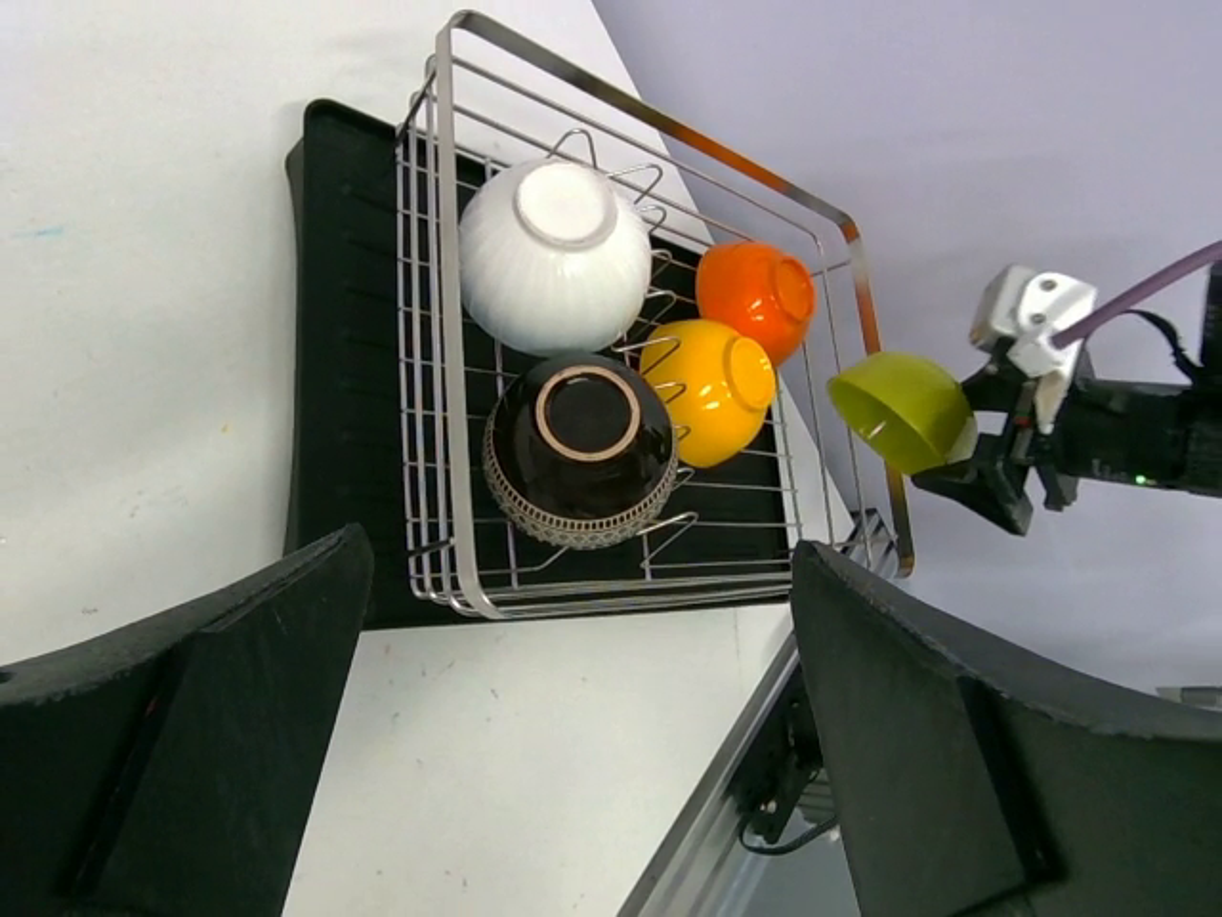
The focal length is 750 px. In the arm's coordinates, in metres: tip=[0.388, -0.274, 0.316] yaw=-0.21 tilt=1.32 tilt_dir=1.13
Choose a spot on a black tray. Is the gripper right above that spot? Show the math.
Black tray: pixel (340, 163)
Spot straight below the gripper: (184, 652)
Offset right in the picture ≈ 0.018 m
Offset up in the picture ≈ 0.275 m
Picture right, in the arm's axes = (cos(yaw), sin(yaw)) = (cos(-0.21), sin(-0.21)) = (0.978, -0.208)
Picture up, in the arm's axes = (-sin(yaw), cos(yaw)) = (0.208, 0.978)
Move = offset right * picture right + offset up * picture up = 0.018 * (0.978, -0.208) + 0.275 * (0.208, 0.978) = (0.075, 0.265) m
Target = tip + move = (0.388, -0.274) + (0.075, 0.265) = (0.463, -0.009) m
Distance to move = sqrt(0.075^2 + 0.265^2) = 0.275 m
Lined up (within 0.02 m)? 0.275 >= 0.02, so no
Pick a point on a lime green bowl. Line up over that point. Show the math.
Lime green bowl: pixel (902, 402)
Spot straight below the gripper: (184, 652)
Offset right in the picture ≈ 0.336 m
Offset up in the picture ≈ 0.169 m
Picture right, in the arm's axes = (cos(yaw), sin(yaw)) = (cos(-0.21), sin(-0.21)) = (0.978, -0.208)
Picture up, in the arm's axes = (-sin(yaw), cos(yaw)) = (0.208, 0.978)
Move = offset right * picture right + offset up * picture up = 0.336 * (0.978, -0.208) + 0.169 * (0.208, 0.978) = (0.364, 0.095) m
Target = tip + move = (0.388, -0.274) + (0.364, 0.095) = (0.752, -0.179) m
Distance to move = sqrt(0.364^2 + 0.095^2) = 0.376 m
Lined up before the move (within 0.02 m)? 0.376 >= 0.02, so no
